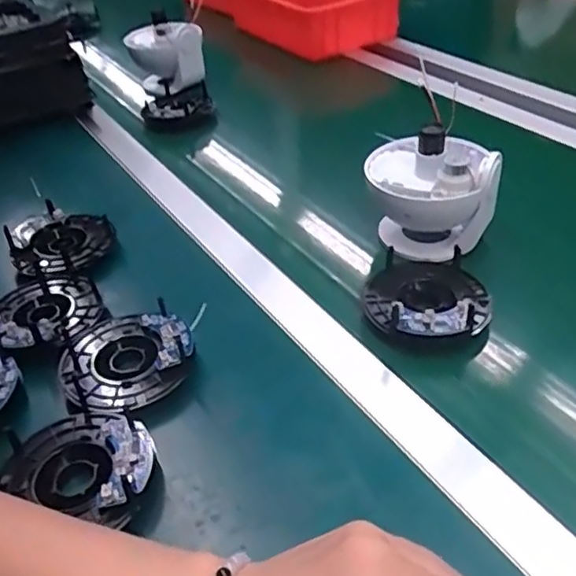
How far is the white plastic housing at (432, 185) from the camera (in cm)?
59.0
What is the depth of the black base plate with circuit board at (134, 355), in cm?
48.7
